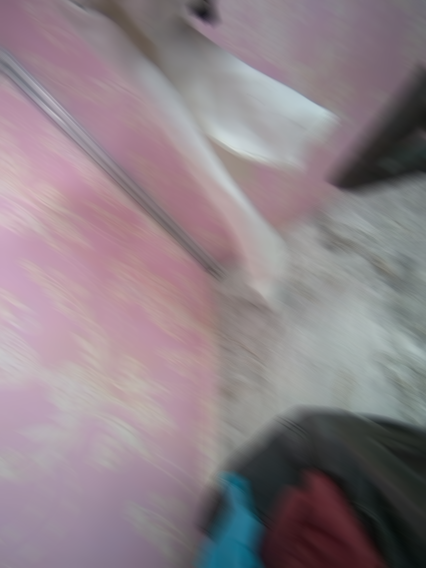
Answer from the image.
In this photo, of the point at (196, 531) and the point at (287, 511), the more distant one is the point at (196, 531).
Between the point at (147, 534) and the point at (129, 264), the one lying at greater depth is the point at (129, 264).
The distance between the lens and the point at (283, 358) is 48.0 centimeters.
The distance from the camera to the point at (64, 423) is 29.5 centimeters.
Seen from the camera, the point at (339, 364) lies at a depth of 40.3 centimeters.
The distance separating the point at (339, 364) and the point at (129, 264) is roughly 46.9 centimeters.
